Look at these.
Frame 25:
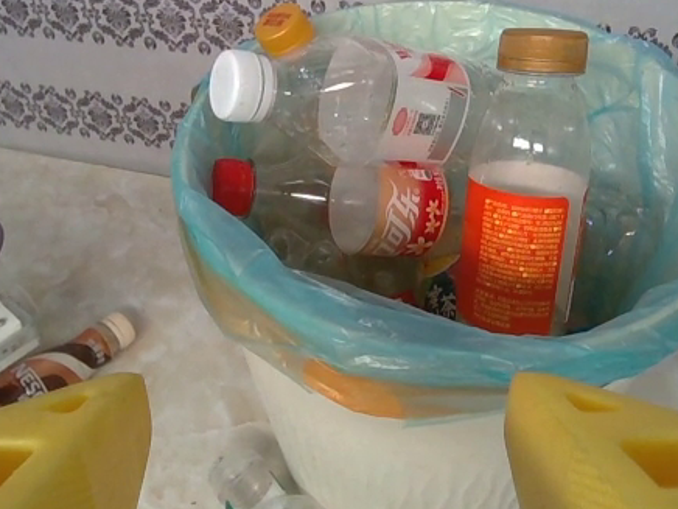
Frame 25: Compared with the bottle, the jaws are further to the left in the image.
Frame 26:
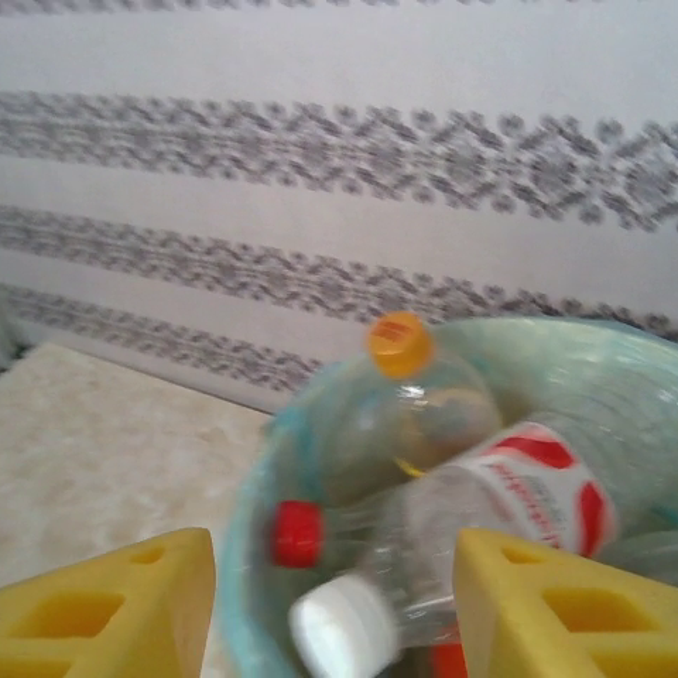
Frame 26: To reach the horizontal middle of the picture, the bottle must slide left.
